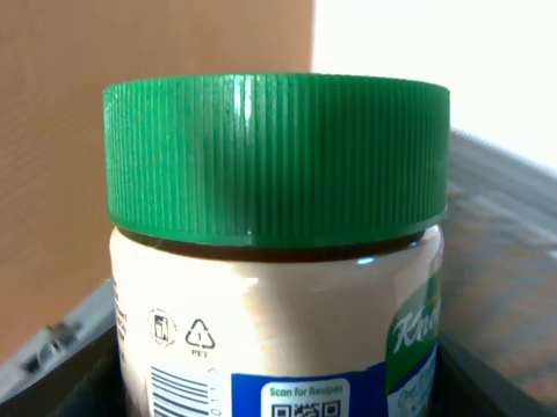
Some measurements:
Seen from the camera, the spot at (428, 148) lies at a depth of 66 millimetres.
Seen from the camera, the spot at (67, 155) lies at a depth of 347 millimetres.
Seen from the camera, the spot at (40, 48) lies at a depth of 305 millimetres.
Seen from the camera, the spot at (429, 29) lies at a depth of 437 millimetres.
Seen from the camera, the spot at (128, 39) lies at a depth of 351 millimetres.
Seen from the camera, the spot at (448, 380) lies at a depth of 72 millimetres.
